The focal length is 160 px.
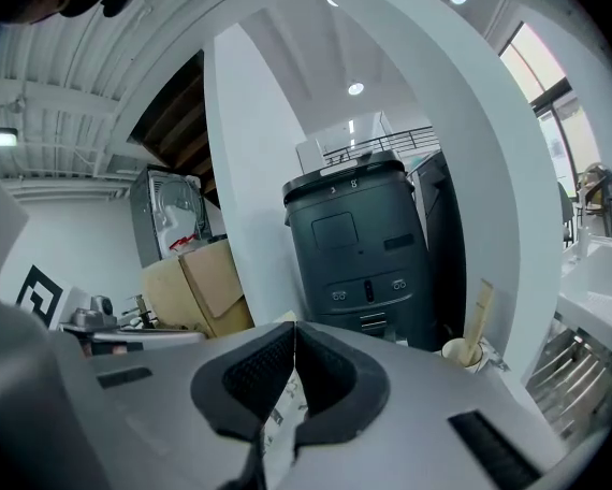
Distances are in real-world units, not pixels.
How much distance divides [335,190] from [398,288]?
0.434 m

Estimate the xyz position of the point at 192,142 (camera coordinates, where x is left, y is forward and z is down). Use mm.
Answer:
(1301, 1428, -1193)

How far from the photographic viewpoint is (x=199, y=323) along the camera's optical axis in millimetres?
516

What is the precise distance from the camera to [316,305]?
67.1 centimetres

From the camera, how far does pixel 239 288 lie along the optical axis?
25.77 inches

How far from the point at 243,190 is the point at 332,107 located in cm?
560.9

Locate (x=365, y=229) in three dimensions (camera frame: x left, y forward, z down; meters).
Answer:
(-0.214, 0.563, -0.055)

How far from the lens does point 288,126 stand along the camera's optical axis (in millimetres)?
1737

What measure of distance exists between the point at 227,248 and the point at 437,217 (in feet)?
3.364

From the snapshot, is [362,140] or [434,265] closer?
[434,265]

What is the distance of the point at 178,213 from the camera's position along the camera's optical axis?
1108mm

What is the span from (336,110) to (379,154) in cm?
565.2

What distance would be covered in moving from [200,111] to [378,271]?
6.451ft

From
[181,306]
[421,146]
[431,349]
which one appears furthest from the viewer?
[421,146]

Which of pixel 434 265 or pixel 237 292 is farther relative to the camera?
pixel 434 265

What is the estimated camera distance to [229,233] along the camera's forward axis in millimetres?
631

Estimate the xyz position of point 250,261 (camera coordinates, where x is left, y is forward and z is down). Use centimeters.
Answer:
(22.0, 62.1, 6.7)

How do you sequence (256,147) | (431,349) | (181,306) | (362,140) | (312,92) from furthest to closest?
(362,140), (312,92), (256,147), (431,349), (181,306)

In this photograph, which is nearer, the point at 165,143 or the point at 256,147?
the point at 256,147

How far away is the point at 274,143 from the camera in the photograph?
3.730ft

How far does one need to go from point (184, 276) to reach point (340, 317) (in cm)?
61.2

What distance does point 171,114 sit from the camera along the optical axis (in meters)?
1.037

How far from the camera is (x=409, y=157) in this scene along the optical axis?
424.5cm
